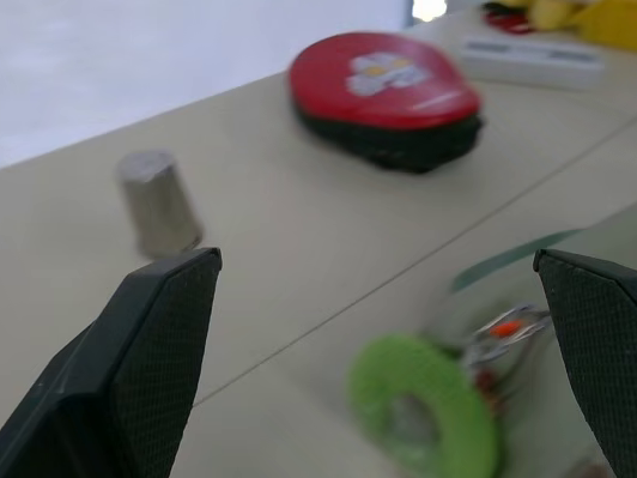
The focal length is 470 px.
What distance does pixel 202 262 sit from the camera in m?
0.09

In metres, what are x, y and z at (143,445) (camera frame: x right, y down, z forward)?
(-0.024, 0.029, 0.066)

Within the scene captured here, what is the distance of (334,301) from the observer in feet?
1.24

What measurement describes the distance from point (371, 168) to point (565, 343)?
42.2 cm

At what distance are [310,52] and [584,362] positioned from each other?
1.677 feet

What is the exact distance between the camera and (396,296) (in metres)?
0.38

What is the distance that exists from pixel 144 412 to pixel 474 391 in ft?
0.56

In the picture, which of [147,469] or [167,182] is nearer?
[147,469]

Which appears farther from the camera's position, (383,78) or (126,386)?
(383,78)

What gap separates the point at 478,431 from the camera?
0.20 m

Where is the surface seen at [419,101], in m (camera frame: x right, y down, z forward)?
(0.101, -0.137, 0.463)

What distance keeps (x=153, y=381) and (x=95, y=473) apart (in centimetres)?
1.3

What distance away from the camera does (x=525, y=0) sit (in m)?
0.73

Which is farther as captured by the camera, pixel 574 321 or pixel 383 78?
pixel 383 78

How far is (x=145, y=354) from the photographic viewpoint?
67 mm

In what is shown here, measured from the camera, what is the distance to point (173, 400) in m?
0.08

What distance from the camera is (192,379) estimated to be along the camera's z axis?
0.279ft
